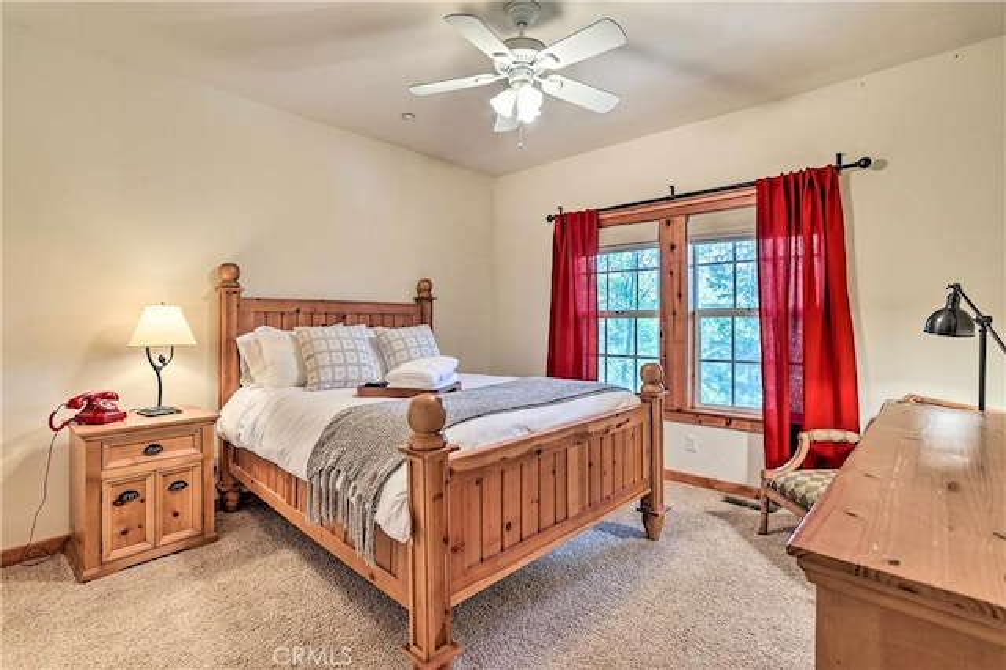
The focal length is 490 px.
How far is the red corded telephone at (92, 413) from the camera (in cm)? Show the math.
Edge pixels: (48, 424), (126, 412)
Real size across the view ≈ 39.4 cm
Size in the image = sqrt((126 - 48)^2 + (424 - 412)^2) = 79 px
Distance from the camera = focal length * real size / size in the image = 490 * 39.4 / 79 = 244.4 cm
